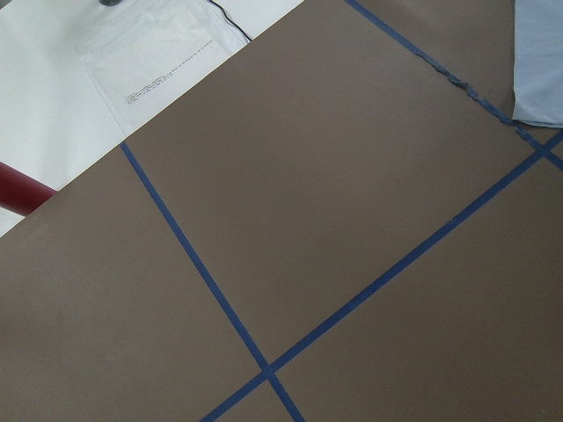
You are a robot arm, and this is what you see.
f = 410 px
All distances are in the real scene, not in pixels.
The point at (15, 207) to the point at (402, 165), how far?

563 millimetres

Could you estimate how far the point at (296, 229) is from the camera?

504 millimetres

What distance is the point at (332, 172) from the camera at?

518 millimetres

Depth of the point at (76, 211) from the viewer?

588 millimetres

